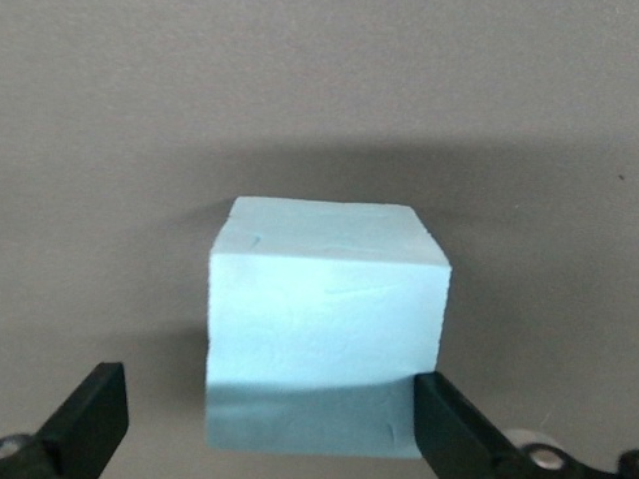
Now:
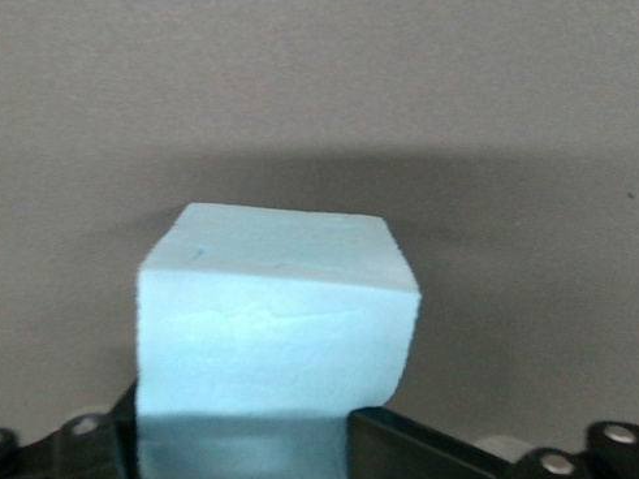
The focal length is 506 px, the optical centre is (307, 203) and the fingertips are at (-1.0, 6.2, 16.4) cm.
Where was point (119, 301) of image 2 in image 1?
[157, 287]
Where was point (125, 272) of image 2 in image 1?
[162, 262]
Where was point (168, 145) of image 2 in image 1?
[196, 146]
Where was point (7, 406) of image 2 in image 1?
[62, 384]
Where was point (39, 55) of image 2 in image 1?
[80, 70]
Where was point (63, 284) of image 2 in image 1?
[107, 274]
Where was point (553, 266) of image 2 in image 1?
[552, 244]
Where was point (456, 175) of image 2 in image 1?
[458, 163]
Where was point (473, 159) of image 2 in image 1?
[472, 149]
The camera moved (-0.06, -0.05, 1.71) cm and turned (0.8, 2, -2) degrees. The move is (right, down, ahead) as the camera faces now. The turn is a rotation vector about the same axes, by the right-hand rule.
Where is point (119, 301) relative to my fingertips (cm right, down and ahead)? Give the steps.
Match in image 1: (157, 287)
Lens distortion: small
With the camera's turn undone = (157, 287) rotated by (-0.8, -2, 2) degrees = (134, 290)
Parallax in x = 134 - 119 = 15 px
Pixels from centre = 134 - 307 = -173 px
Depth = (focal length * move right - pixels from centre * move ahead) / parallax = (506 * (-0.06) - (-173) * 1.71) / 15 = (-30.36 - (-295.83)) / 15 = 265.47 / 15 = 17.7 cm
Right of the camera = (x - centre x) * depth / focal length = (119 - 307) * 17.7 / 506 = -6.6 cm
Down from the camera = (y - centre y) * depth / focal length = (301 - 203) * 17.7 / 506 = 3.4 cm
Offset = (right, down, depth) - fingertips = (-6.6, 3.4, 17.7) - (-1.0, 6.2, 16.4) = (-5.6, -2.8, 1.3) cm
Would the fingertips close on that exact spot? no
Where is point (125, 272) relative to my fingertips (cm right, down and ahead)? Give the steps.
Match in image 1: (162, 262)
Lens distortion: small
With the camera's turn undone = (162, 262) rotated by (-0.8, -2, 2) degrees = (140, 264)
Parallax in x = 140 - 125 = 15 px
Pixels from centre = 140 - 307 = -167 px
Depth = (focal length * move right - pixels from centre * move ahead) / parallax = (506 * (-0.06) - (-167) * 1.71) / 15 = (-30.36 - (-285.57)) / 15 = 255.21 / 15 = 17.0 cm
Right of the camera = (x - centre x) * depth / focal length = (125 - 307) * 17.0 / 506 = -6.1 cm
Down from the camera = (y - centre y) * depth / focal length = (272 - 203) * 17.0 / 506 = 2.3 cm
Offset = (right, down, depth) - fingertips = (-6.1, 2.3, 17.0) - (-1.0, 6.2, 16.4) = (-5.1, -3.9, 0.6) cm
Would the fingertips close on that exact spot? no
